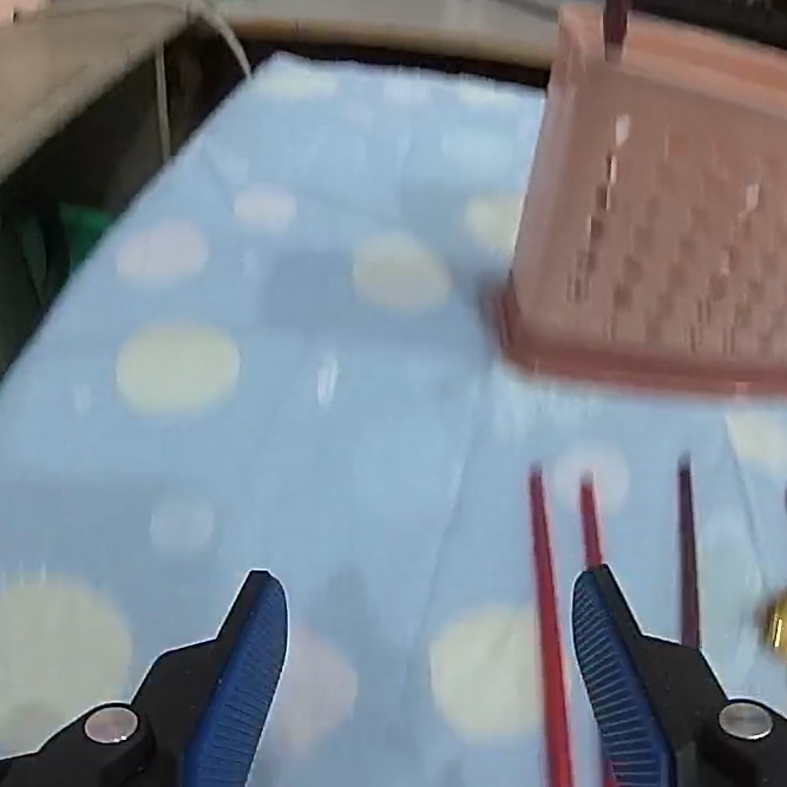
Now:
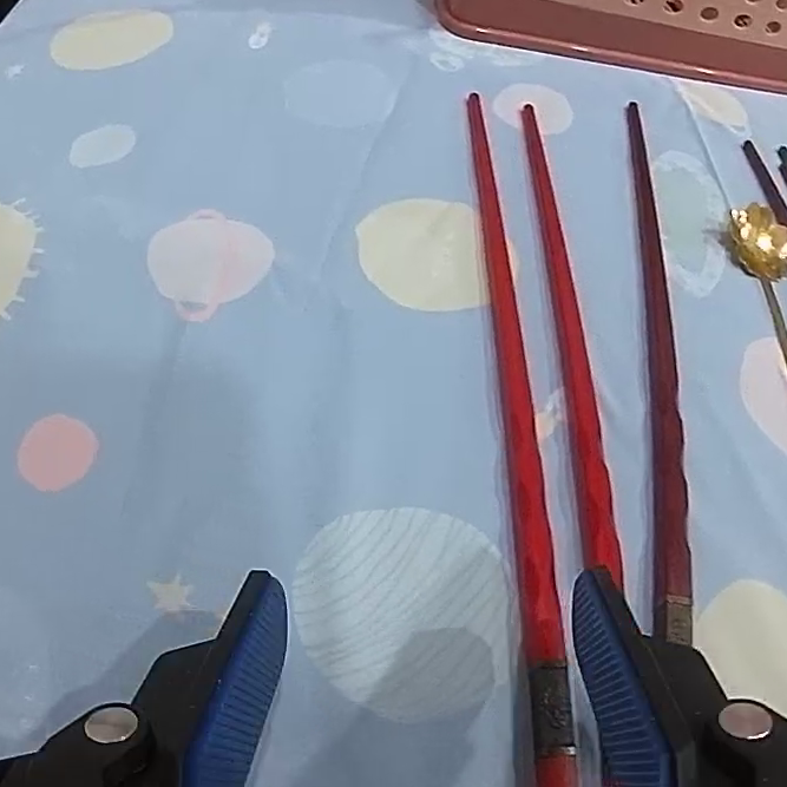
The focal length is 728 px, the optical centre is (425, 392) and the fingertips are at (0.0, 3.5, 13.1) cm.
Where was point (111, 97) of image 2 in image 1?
[182, 457]
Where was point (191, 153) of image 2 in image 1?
[269, 545]
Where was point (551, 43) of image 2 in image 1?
[609, 374]
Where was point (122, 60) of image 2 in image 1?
[189, 403]
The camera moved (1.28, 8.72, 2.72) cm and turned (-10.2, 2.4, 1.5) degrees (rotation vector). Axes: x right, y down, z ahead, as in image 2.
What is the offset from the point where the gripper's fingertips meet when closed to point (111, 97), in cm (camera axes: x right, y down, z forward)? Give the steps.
Same point in image 1: (182, 457)
Lens distortion: too large to triangulate
Depth: about 23.2 cm
Right of the camera: about -11.5 cm
Down from the camera: about -10.8 cm
Offset = (right, down, depth) - fingertips = (-11.5, -10.8, 23.2) - (0.0, 3.5, 13.1) = (-11.5, -14.3, 10.1) cm
If I closed now, would that point be between the fingertips? no
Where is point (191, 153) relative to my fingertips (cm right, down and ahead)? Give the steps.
Same point in image 1: (269, 545)
Lens distortion: too large to triangulate
Depth: about 21.6 cm
Right of the camera: about -7.5 cm
Down from the camera: about -7.7 cm
Offset = (right, down, depth) - fingertips = (-7.5, -7.7, 21.6) - (0.0, 3.5, 13.1) = (-7.5, -11.2, 8.5) cm
If I closed now, would that point be between the fingertips? no
